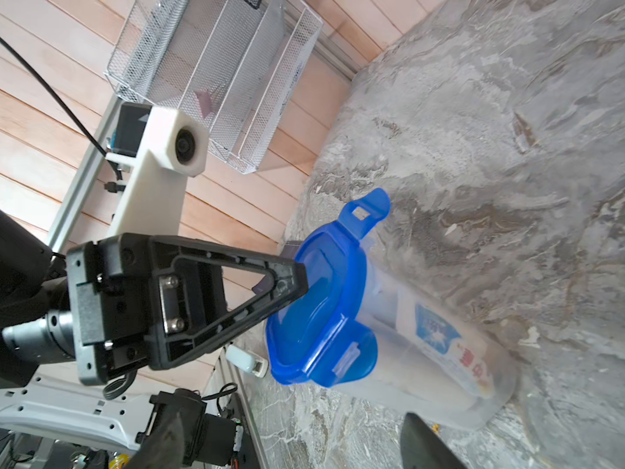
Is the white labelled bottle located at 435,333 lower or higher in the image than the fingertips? Higher.
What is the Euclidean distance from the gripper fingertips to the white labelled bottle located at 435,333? 10.7 cm.
